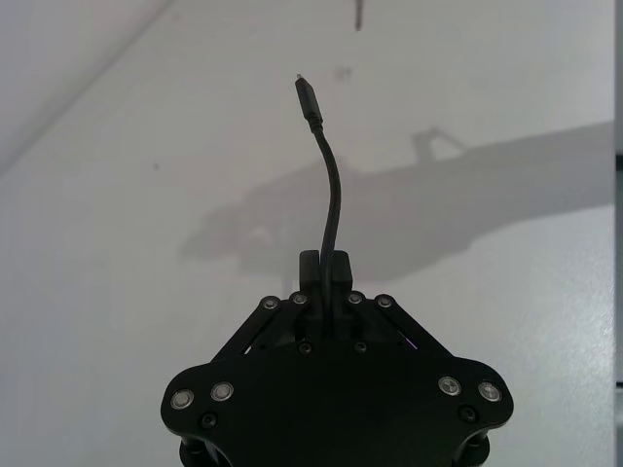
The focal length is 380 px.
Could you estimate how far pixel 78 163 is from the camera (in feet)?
1.11

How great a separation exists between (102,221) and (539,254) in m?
0.31

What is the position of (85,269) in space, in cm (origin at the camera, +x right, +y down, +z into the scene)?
(-16.6, 2.6, 28.0)

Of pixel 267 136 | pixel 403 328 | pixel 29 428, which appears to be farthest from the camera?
pixel 267 136

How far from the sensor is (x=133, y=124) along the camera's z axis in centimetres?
35.6

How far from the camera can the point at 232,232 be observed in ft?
0.89

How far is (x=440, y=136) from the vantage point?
280 millimetres

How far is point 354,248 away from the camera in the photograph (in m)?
0.25

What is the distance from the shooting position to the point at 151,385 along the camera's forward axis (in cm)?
22.2

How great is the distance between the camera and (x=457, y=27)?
0.34m

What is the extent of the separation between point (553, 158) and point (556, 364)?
138mm

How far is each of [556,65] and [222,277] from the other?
298mm

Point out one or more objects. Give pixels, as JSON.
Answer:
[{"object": "cord", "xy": [334, 197]}]

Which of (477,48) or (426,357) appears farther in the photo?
(477,48)

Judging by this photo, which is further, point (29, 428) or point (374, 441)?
point (29, 428)

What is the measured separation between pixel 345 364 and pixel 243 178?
0.21 meters

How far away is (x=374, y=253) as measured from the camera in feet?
0.80

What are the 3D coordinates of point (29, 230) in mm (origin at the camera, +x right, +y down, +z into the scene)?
(-228, -4, 307)
